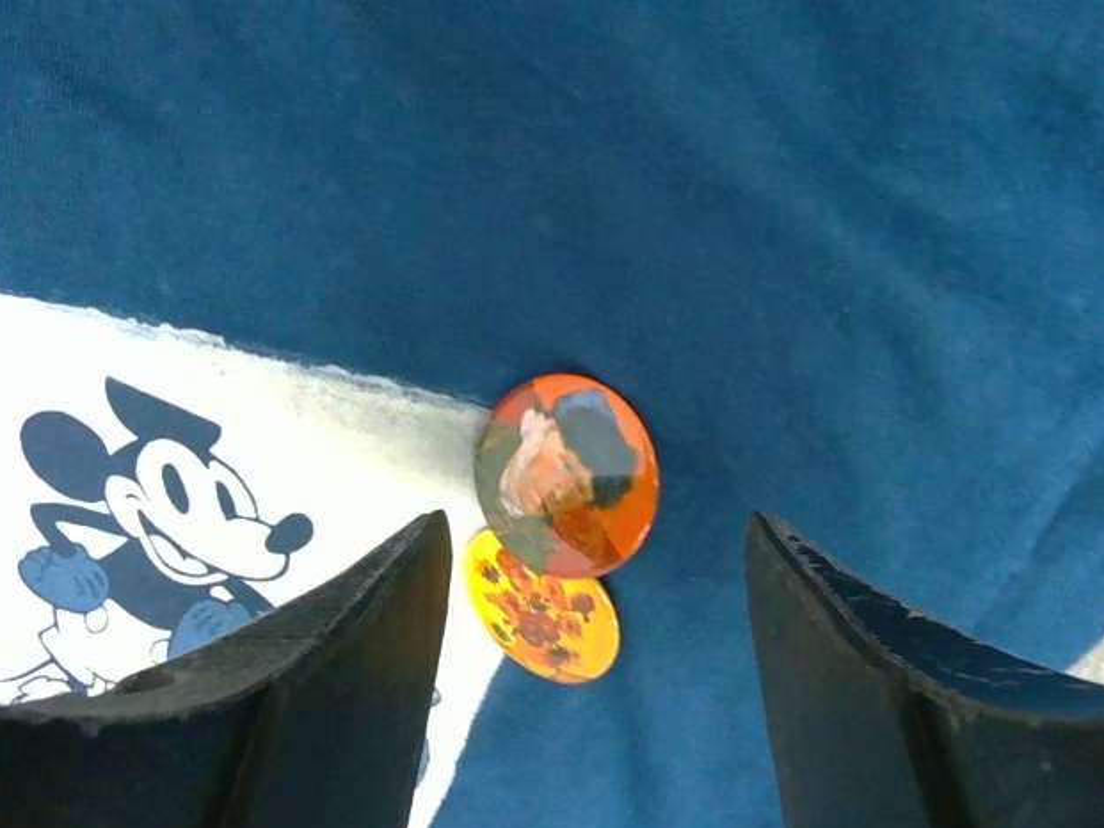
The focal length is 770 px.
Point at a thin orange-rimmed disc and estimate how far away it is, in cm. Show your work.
Pixel: (546, 613)
Endpoints: (467, 581), (618, 650)
Apparent size = sqrt((618 - 467)^2 + (650 - 581)^2) = 166 px
True size: about 3.9 cm
Distance = focal length * true size / apparent size = 770 * 3.9 / 166 = 18.1 cm
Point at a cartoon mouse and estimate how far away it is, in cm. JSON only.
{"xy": [143, 603], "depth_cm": 21.2}
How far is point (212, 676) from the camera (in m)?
0.071
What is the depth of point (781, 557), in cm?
11.4
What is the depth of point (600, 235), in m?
0.150
